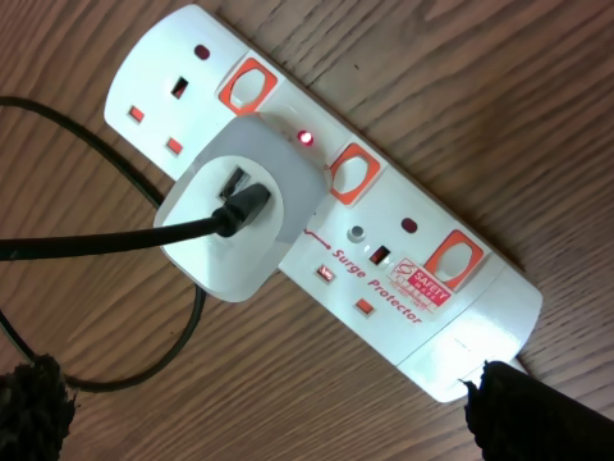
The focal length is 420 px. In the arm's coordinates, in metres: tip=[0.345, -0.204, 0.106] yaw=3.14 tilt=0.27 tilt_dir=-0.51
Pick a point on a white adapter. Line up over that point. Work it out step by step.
White adapter: pixel (247, 158)
Spot straight below the gripper: (328, 251)
Error right in the image ≈ -0.024 m
Error up in the image ≈ 0.042 m
Image right, in the arm's axes = (cos(yaw), sin(yaw)) = (cos(3.14), sin(3.14)) = (-1.000, 0.002)
Image up, in the arm's axes = (-sin(yaw), cos(yaw)) = (-0.002, -1.000)
Move = error right × image right + error up × image up = -0.024 × (-1.000, 0.002) + 0.042 × (-0.002, -1.000) = (0.024, -0.042) m
Target = tip + move = (0.345, -0.204) + (0.024, -0.042) = (0.369, -0.246) m
Distance to move = √(0.024² + (-0.042)²) = 0.048 m
Lined up before the move (within 0.02 m)? 0.048 ≥ 0.02, so no
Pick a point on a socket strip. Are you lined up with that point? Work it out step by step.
Socket strip: pixel (386, 258)
Spot straight below the gripper: (328, 251)
Error right in the image ≈ 0.024 m
Error up in the image ≈ -0.001 m
Image right, in the arm's axes = (cos(yaw), sin(yaw)) = (cos(3.14), sin(3.14)) = (-1.000, 0.002)
Image up, in the arm's axes = (-sin(yaw), cos(yaw)) = (-0.002, -1.000)
Move = error right × image right + error up × image up = 0.024 × (-1.000, 0.002) + (-0.001) × (-0.002, -1.000) = (-0.024, 0.001) m
Target = tip + move = (0.345, -0.204) + (-0.024, 0.001) = (0.321, -0.203) m
Distance to move = √((-0.024)² + 0.001²) = 0.024 m
Lined up (within 0.02 m)? 0.024 ≥ 0.02, so no
